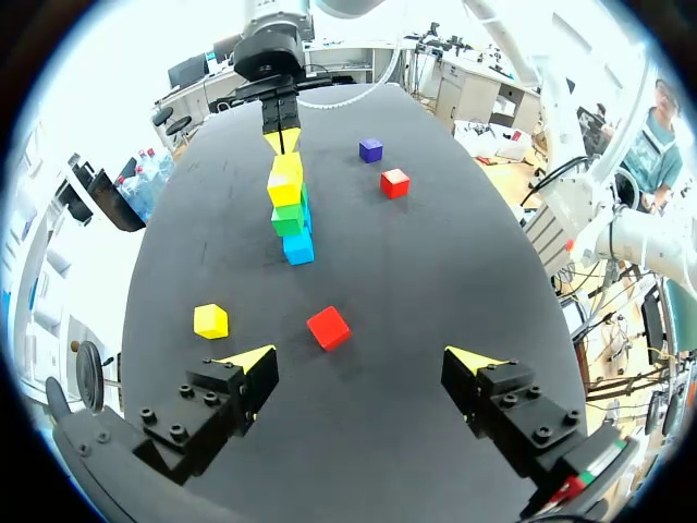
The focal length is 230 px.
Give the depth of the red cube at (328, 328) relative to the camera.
approximately 20.4 cm
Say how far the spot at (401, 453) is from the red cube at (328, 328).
approximately 15.0 cm
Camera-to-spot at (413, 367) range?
approximately 21.3 cm
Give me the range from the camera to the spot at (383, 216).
approximately 30.8 cm
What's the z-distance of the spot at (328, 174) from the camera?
approximately 35.3 cm
